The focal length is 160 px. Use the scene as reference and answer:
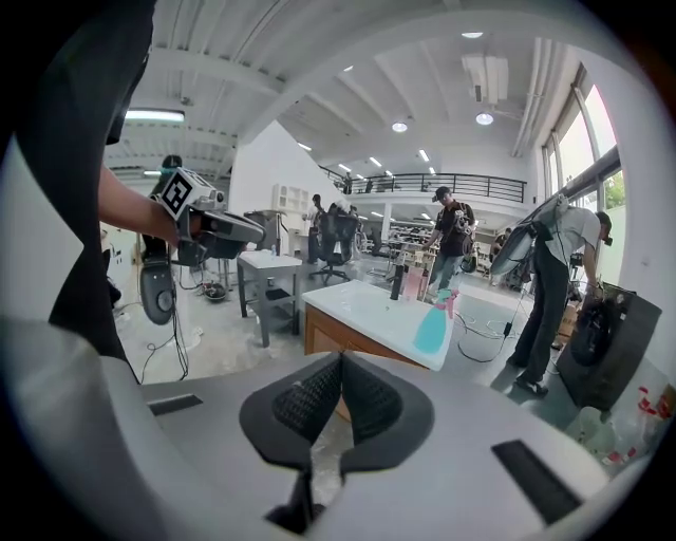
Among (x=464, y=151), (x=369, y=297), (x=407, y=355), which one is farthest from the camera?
(x=464, y=151)

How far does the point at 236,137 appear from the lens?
238.6cm

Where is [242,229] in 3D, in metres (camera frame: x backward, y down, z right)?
(-0.242, -0.071, -0.167)

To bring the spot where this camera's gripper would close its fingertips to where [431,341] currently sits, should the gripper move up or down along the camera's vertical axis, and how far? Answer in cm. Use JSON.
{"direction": "down", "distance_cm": 15.3}

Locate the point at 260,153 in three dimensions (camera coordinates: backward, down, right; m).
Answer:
(-2.958, -2.711, -1.841)

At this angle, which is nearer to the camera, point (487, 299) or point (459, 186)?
point (487, 299)

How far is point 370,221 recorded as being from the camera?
8.167 meters

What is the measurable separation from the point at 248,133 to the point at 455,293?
357.9 cm

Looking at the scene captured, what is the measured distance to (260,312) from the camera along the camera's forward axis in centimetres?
130.9

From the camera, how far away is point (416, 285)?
72.6 cm

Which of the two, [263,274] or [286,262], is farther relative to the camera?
[286,262]

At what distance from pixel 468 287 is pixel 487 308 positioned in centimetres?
122.1

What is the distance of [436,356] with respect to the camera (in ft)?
1.296

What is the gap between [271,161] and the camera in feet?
11.022

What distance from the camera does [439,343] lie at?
41.0 cm

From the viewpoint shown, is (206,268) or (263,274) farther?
(206,268)

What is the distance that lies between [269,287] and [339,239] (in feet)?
3.771

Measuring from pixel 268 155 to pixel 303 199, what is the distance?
162.2 centimetres

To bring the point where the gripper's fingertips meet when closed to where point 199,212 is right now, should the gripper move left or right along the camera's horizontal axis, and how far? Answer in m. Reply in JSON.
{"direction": "left", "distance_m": 0.241}

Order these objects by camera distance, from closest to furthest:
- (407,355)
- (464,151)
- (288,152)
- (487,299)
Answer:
(407,355) → (487,299) → (288,152) → (464,151)

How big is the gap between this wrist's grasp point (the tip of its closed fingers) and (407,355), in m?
0.426

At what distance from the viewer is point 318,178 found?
485.6cm

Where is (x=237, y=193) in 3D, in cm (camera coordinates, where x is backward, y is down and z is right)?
(-271.4, -157.1, -208.7)

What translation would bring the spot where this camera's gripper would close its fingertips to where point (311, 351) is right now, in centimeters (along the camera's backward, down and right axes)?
(-70.8, 38.3, -15.4)

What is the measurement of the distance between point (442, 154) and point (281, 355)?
312.25 inches

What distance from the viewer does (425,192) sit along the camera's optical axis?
566.7 centimetres

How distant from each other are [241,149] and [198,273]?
9.472 ft
